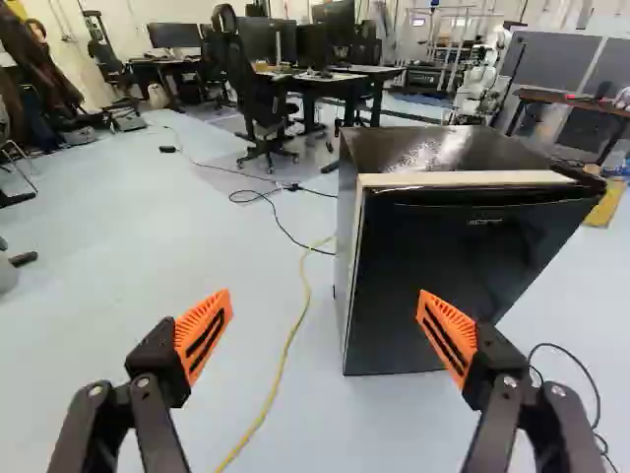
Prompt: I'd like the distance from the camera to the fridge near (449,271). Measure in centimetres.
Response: The camera is 53.9 cm from the fridge near (449,271).

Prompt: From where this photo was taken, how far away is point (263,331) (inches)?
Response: Approximately 41.2 in.

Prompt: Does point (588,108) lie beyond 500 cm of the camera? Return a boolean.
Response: false

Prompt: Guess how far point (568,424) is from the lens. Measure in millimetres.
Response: Around 85 mm.

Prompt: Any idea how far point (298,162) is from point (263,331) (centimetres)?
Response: Close to 200.9 cm.

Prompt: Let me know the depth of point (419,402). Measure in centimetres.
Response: 83.8 cm, roughly.

